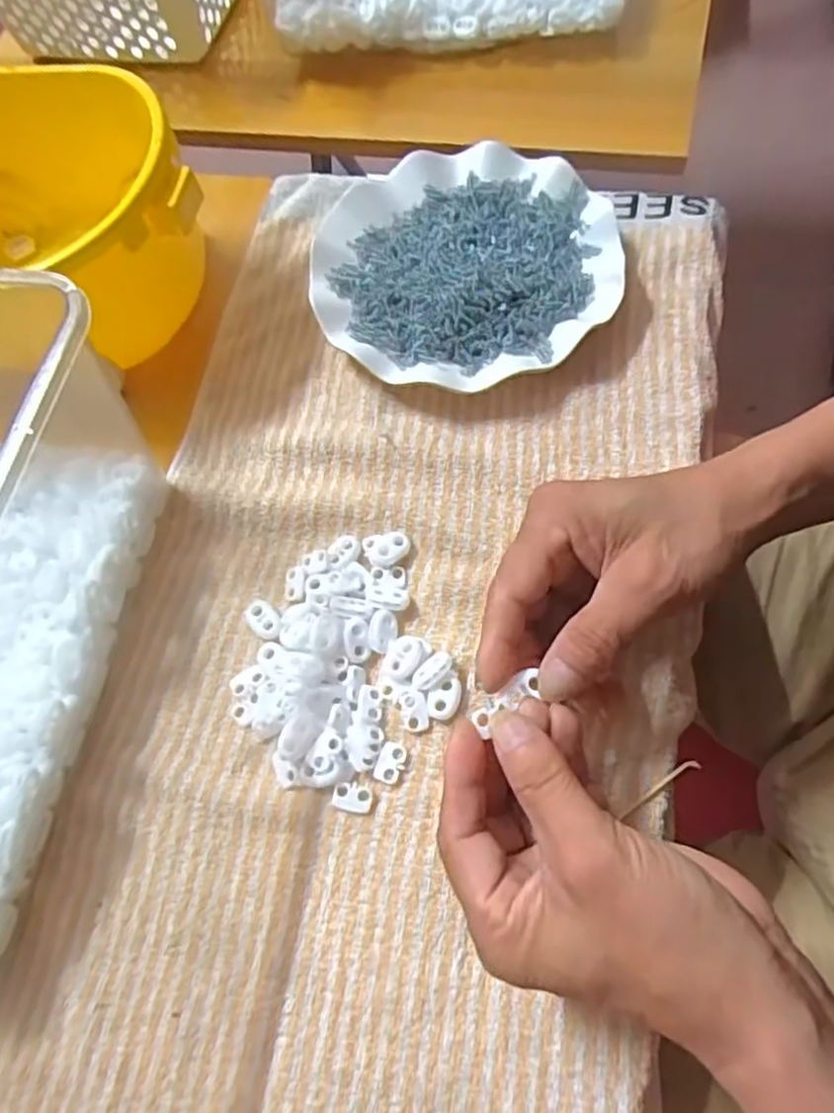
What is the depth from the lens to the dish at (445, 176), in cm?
42.3
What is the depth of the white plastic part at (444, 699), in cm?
33.8
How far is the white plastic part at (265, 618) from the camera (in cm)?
36.5
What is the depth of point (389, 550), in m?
0.367
